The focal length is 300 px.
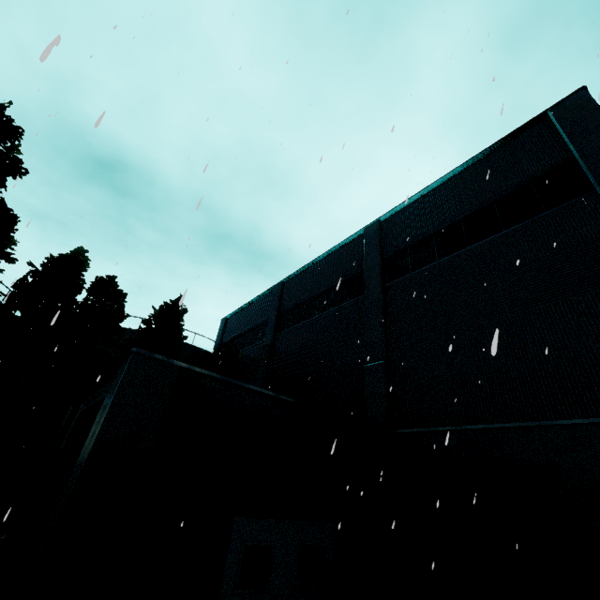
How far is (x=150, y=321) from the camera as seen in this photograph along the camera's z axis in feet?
54.0

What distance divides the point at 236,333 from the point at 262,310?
347 cm

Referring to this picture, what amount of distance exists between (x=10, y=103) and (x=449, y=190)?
17.3 metres

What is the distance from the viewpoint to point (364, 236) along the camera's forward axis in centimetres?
1542

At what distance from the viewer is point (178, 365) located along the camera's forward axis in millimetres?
6141

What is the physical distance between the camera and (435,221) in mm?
12391

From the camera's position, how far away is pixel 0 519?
10.6 meters

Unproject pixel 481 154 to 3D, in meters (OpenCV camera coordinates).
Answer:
(7.13, -5.73, 11.80)

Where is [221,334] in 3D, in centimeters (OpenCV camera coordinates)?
(-656, 287, 2512)

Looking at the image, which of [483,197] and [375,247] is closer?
[483,197]

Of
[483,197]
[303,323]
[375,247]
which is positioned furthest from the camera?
[303,323]

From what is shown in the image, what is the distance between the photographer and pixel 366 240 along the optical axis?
1516 centimetres

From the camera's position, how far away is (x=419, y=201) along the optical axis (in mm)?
13672

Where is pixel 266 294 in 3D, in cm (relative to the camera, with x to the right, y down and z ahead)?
(-244, -38, 2203)

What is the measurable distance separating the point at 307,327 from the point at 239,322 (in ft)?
30.0

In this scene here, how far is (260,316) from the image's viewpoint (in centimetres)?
2134

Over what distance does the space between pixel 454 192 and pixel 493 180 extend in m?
1.47

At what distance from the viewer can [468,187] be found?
38.8ft

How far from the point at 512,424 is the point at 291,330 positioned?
458 inches

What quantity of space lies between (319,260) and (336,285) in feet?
9.56

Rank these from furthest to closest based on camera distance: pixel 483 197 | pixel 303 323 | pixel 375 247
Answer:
1. pixel 303 323
2. pixel 375 247
3. pixel 483 197
